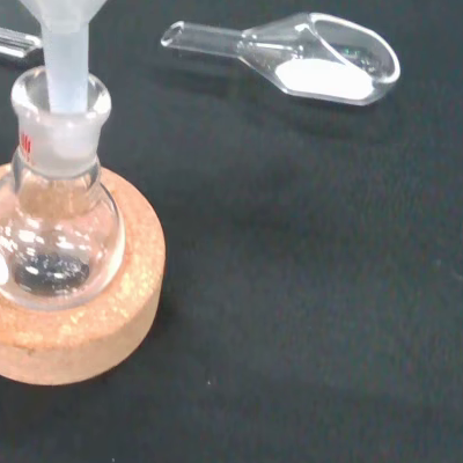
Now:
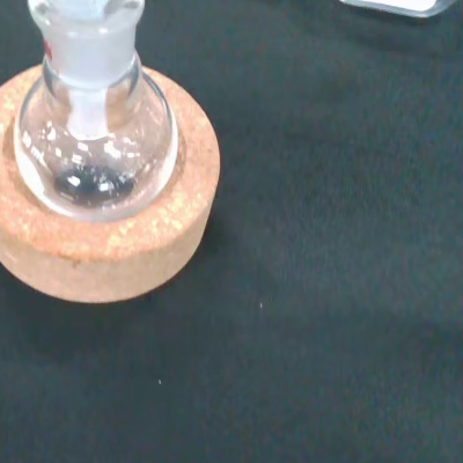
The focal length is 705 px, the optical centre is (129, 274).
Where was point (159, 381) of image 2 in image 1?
[112, 459]
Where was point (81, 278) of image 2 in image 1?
[37, 364]
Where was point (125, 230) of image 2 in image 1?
[76, 320]
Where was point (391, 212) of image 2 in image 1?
[330, 290]
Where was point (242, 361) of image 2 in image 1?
[191, 438]
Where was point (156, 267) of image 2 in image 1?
[108, 352]
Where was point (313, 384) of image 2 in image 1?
[257, 458]
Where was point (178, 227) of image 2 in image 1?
[126, 315]
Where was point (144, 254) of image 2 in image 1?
[94, 341]
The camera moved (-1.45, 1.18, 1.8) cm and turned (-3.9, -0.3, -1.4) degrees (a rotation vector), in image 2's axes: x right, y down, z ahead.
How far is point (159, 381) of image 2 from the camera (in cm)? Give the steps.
Match in image 1: (112, 459)
Lens distortion: small
With the camera's turn undone = (112, 459) rotated by (3.9, 0.3, 1.4) degrees = (112, 408)
Shift in x = 112 - 159 = -47 px
Pixels from centre = 112 - 129 = -17 px
Depth = (focal length · move right - pixels from centre · move ahead) / shift = (705 · (-1.45) - (-17) · 1.8) / (-47) = (-1022.25 - (-30.6)) / (-47) = -991.65 / (-47) = 21.1 cm
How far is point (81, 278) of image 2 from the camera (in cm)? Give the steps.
Match in image 1: (37, 364)
Lens distortion: small
With the camera's turn undone = (37, 364) rotated by (3.9, 0.3, 1.4) degrees = (40, 313)
Shift in x = 40 - 81 = -41 px
Pixels from centre = 40 - 129 = -89 px
Depth = (focal length · move right - pixels from centre · move ahead) / shift = (705 · (-1.45) - (-89) · 1.8) / (-41) = (-1022.25 - (-160.2)) / (-41) = -862.05 / (-41) = 21.0 cm
